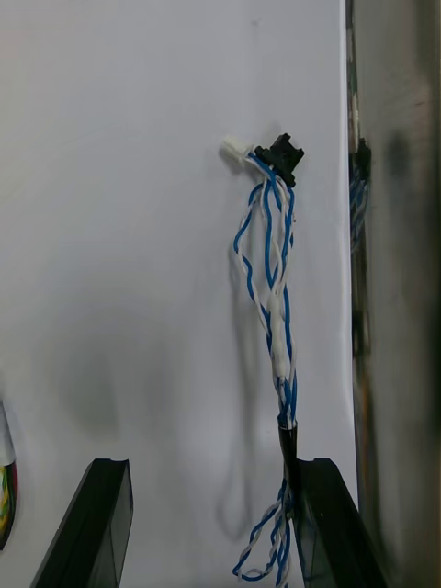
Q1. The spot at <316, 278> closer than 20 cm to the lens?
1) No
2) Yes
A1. 2

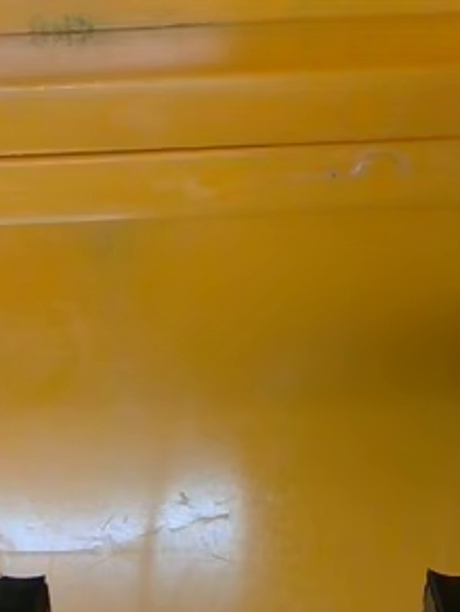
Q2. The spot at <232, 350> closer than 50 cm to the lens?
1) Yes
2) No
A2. 1

